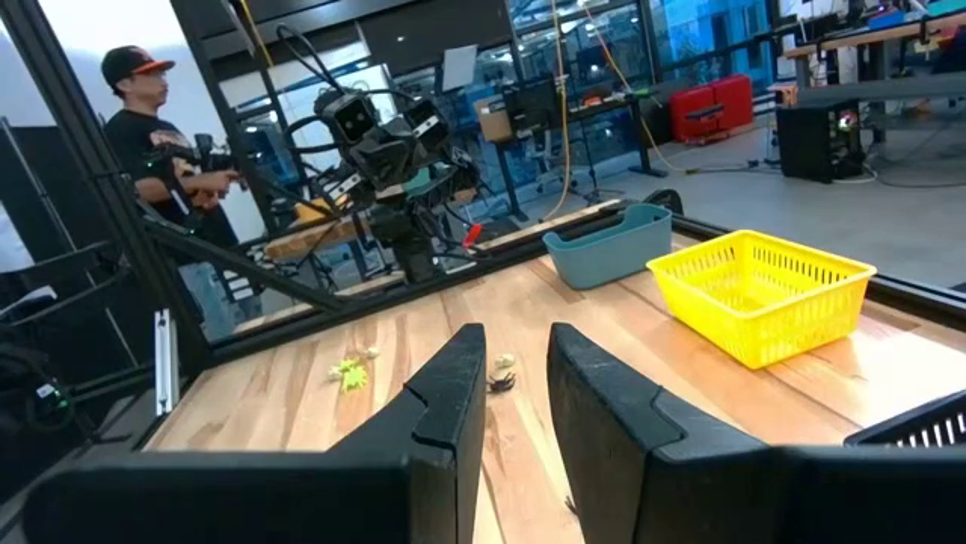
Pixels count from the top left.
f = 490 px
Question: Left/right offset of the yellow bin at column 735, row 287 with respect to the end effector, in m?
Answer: Right 0.244 m

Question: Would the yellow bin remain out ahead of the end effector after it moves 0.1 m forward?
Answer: Yes

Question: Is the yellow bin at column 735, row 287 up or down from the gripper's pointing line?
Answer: Down

